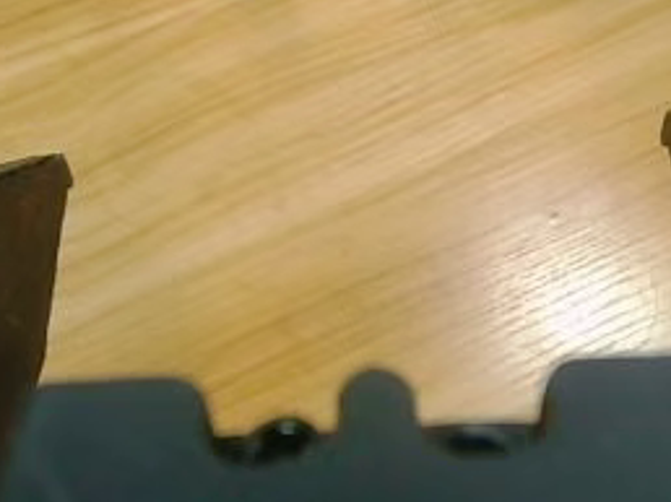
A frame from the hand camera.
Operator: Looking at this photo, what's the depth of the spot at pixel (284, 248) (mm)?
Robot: I'd say 277 millimeters.
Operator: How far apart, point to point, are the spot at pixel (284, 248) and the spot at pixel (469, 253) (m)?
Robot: 0.068 meters
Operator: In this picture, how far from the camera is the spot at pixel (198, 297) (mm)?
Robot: I'd say 272 millimeters.
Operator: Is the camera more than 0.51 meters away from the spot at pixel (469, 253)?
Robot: no
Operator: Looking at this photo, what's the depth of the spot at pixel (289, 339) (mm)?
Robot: 274 millimeters, roughly.
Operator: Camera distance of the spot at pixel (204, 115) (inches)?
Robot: It's roughly 11.0 inches from the lens.
